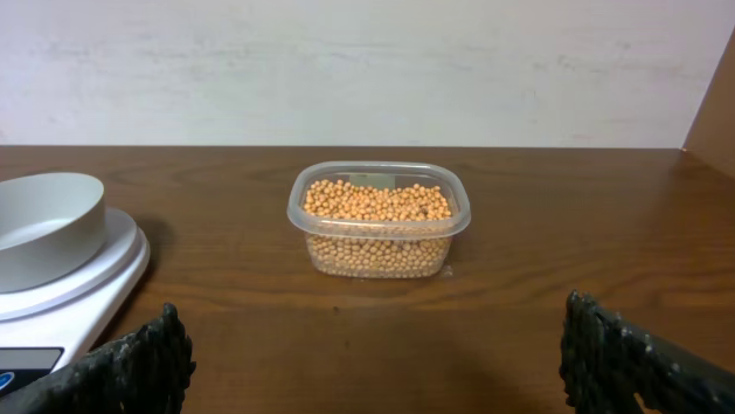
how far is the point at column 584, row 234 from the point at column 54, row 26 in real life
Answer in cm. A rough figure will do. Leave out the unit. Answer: 74
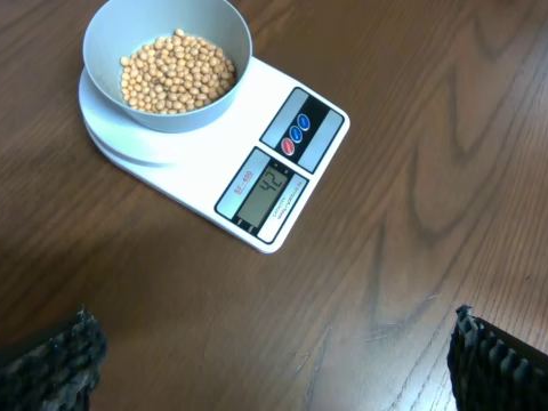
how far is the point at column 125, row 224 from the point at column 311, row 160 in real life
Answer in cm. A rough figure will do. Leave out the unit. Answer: 17
